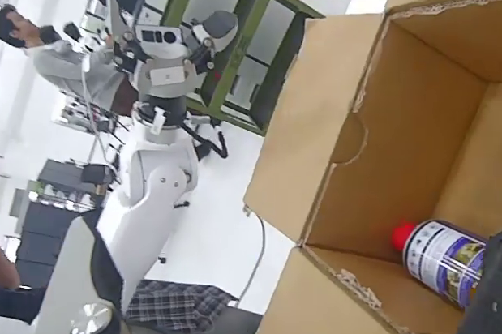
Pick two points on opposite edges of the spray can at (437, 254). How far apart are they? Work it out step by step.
Real span ≈ 6.0 cm
Endpoints: (424, 283), (451, 225)
Span in pixels = √((451 − 424)² + (283 − 225)²) = 64 px
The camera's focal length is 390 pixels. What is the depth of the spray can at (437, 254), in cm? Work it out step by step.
Distance from the camera = focal length × real span / span in pixels = 390 × 6.0 / 64 = 36.6 cm
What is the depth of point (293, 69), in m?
0.449
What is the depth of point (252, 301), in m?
1.889
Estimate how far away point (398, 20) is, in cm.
34.2
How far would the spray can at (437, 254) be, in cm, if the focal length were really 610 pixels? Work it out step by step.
Distance from the camera = focal length × real span / span in pixels = 610 × 6.0 / 64 = 57.2 cm
